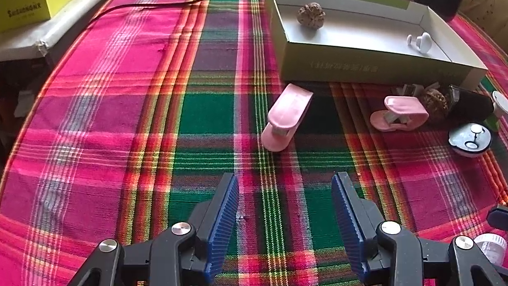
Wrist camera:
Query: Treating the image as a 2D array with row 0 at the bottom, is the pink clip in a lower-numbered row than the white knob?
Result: yes
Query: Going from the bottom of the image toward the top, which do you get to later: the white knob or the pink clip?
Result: the white knob
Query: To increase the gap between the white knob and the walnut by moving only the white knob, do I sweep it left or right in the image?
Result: right
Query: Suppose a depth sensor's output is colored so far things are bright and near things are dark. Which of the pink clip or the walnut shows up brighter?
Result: the walnut
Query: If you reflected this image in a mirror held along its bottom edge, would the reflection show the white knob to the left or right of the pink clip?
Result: right
